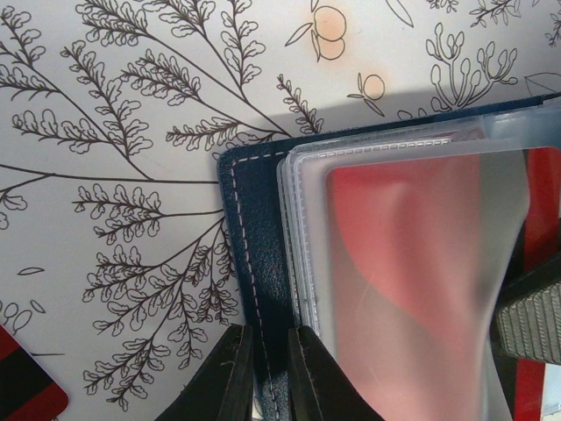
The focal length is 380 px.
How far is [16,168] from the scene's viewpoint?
7.7cm

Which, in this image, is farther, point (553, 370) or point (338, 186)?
point (553, 370)

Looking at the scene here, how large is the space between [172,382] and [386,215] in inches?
2.61

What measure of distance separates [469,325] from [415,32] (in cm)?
8.2

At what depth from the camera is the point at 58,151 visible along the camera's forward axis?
7.9cm

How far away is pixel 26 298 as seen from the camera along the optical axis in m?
0.079

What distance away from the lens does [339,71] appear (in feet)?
0.330

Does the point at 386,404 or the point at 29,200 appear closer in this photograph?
the point at 29,200

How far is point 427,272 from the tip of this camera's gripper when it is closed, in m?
0.043

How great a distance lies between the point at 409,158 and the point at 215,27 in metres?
0.055

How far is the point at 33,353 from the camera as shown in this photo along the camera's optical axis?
0.265 feet

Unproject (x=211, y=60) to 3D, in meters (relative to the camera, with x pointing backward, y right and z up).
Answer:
(-0.089, -0.016, 0.035)

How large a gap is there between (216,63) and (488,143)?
7.0cm

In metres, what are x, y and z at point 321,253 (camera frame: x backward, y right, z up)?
(-0.091, 0.010, -0.010)

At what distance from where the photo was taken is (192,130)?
8.9cm

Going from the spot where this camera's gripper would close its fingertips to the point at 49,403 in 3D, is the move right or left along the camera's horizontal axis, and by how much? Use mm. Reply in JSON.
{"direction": "left", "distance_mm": 50}

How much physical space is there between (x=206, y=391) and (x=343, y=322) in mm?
44

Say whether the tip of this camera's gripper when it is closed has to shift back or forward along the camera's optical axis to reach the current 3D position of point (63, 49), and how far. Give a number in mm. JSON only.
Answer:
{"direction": "back", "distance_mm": 17}

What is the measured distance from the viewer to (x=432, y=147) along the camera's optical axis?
93 millimetres

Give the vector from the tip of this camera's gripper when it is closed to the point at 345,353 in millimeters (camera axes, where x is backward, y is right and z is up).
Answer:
(-1, 19, -2)

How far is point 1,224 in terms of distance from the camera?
77 millimetres

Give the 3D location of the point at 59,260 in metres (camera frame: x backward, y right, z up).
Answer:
(-0.081, -0.049, -0.011)

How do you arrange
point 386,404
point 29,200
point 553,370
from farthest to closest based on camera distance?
point 553,370 → point 386,404 → point 29,200

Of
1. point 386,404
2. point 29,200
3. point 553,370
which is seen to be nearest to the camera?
point 29,200

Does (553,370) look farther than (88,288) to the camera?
Yes

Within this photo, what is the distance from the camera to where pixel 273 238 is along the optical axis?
3.66 inches

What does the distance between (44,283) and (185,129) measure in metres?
0.046
